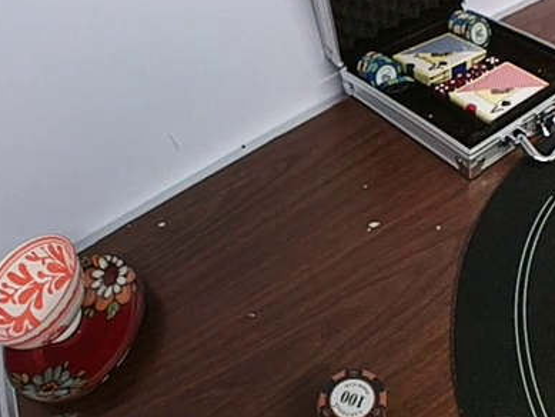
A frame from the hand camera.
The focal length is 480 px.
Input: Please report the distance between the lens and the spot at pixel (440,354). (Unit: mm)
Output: Somewhere near 308 mm.
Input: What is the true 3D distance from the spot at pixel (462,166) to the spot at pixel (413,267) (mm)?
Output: Roughly 110 mm.
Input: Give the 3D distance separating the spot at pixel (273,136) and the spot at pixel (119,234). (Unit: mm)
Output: Estimated: 201 mm.
